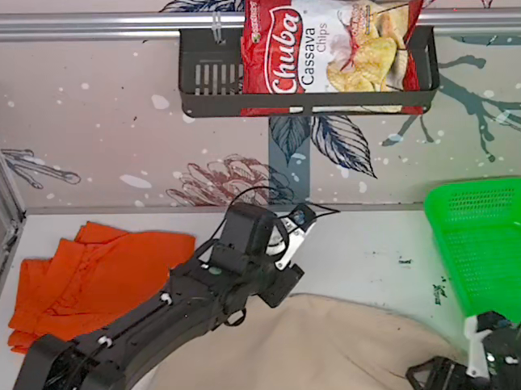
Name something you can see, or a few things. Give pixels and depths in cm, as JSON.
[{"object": "red cassava chips bag", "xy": [294, 44], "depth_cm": 88.9}]
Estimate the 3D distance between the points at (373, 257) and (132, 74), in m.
0.56
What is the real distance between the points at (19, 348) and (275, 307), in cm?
47.8
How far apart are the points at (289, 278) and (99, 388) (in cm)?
39.0
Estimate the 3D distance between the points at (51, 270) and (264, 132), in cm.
48.1
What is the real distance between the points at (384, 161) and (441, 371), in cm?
55.9
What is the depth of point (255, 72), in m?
0.90
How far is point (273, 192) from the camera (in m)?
1.25
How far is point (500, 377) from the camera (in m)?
0.66
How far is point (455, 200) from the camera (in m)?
1.15
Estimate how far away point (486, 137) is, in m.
1.16
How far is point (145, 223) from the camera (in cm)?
119.7
